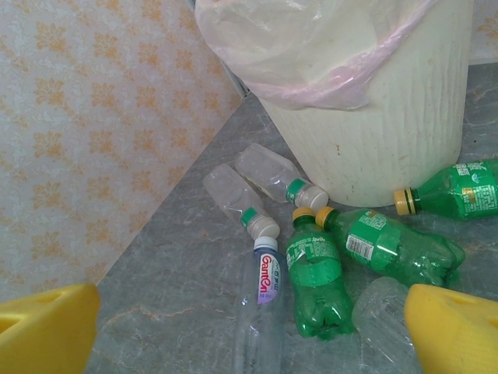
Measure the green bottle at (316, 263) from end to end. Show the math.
True span ≈ 15.6 cm
Endpoints: (309, 208), (327, 339)
Span in the image = √((327 − 309)² + (339 − 208)²) = 132 px
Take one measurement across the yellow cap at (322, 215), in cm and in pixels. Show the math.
True span ≈ 2.7 cm
Endpoints: (317, 225), (328, 206)
Span in the image = √((328 − 317)² + (225 − 206)²) = 22 px
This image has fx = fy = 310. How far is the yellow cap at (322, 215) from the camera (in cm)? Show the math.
Depth = focal length × true span / span in the image = 310 × 2.7 / 22 = 38.0 cm
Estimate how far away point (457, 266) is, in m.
0.283
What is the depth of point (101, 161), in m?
0.625
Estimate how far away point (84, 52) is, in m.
0.573
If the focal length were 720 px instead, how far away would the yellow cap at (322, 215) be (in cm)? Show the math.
Depth = focal length × true span / span in the image = 720 × 2.7 / 22 = 88.4 cm
